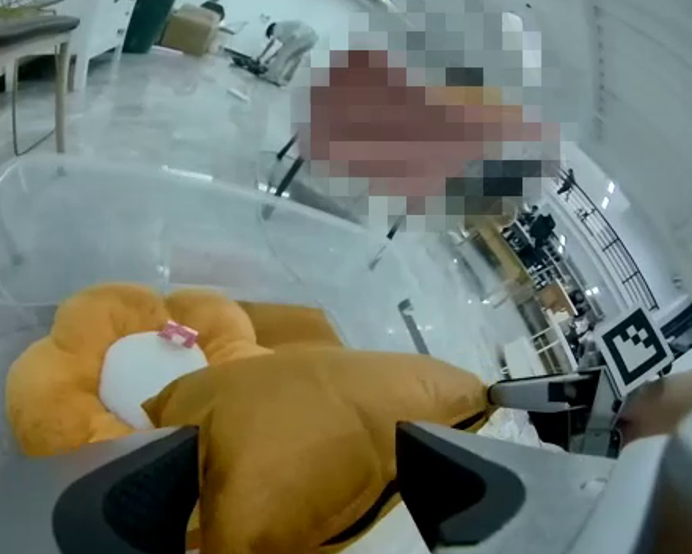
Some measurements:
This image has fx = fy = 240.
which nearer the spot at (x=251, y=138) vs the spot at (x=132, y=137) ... spot at (x=132, y=137)
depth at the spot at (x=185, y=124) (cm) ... 88.6
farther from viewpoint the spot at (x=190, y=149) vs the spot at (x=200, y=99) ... spot at (x=200, y=99)
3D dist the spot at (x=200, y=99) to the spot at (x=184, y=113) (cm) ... 39.9
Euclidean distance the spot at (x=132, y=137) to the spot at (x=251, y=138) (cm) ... 66.1
